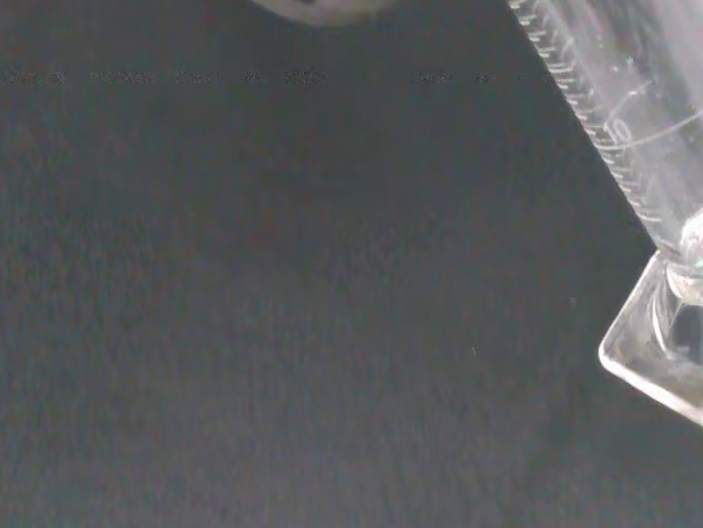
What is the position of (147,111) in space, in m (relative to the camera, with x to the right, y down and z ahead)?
(-0.073, -0.055, 0.293)

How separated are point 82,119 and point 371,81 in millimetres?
104

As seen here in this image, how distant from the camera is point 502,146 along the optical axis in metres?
0.296

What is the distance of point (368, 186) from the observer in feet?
0.975

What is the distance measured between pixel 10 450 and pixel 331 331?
129 millimetres

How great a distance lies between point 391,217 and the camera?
11.75 inches

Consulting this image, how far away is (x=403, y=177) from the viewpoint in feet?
0.974

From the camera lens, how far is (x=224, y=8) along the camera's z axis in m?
0.288

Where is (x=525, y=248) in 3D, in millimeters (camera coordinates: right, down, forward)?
(63, -6, 300)

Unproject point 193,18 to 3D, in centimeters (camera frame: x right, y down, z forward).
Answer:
(-5.5, -8.6, 28.9)

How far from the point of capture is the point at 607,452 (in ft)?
1.011

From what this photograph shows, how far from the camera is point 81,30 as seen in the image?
289 mm

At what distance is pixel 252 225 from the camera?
0.979 feet

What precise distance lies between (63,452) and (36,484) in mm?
16

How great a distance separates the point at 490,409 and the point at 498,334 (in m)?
0.029

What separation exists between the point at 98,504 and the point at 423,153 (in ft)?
0.589

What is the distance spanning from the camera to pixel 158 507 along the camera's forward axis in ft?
1.013

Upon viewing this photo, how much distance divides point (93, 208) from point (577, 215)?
17.6 centimetres
